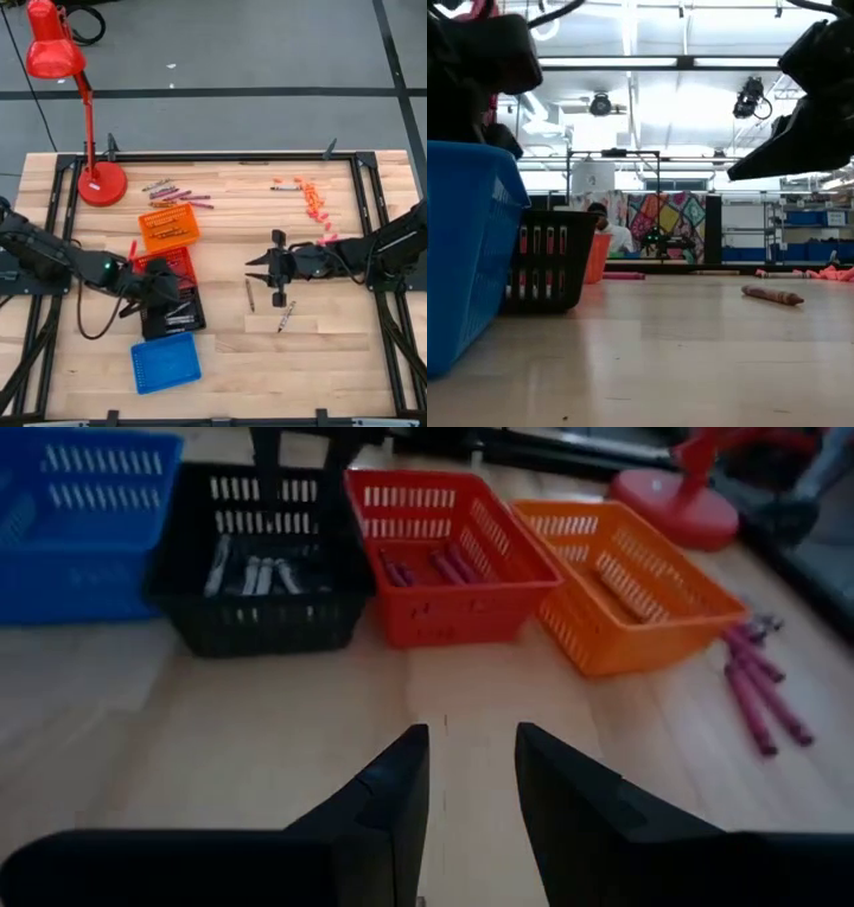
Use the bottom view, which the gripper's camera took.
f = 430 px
Is the red tray seen at (440, 547) beyond where the jaws end up after a 20 cm advance along their pointing direction? yes
To get the red tray seen at (440, 547) straight ahead of the gripper, up or down in its camera view? up
